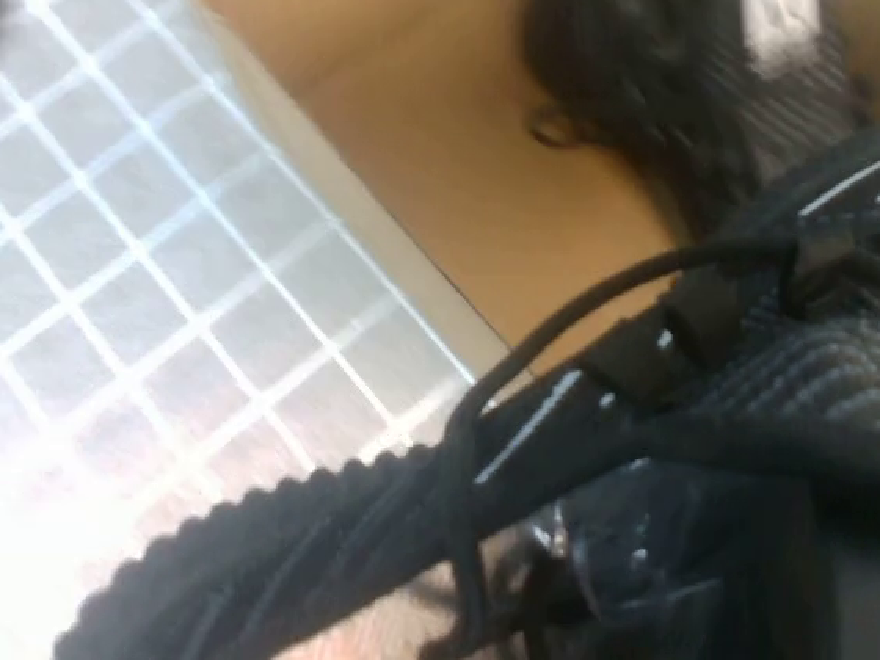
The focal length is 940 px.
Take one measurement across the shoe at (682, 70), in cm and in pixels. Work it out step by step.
Physical span: about 16.3 cm
Endpoints: (524, 36), (863, 109)
Span in the image = sqrt((863 - 524)^2 + (109 - 36)^2) = 347 px
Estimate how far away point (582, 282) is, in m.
0.43
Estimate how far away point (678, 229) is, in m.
0.43
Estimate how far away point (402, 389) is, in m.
0.42
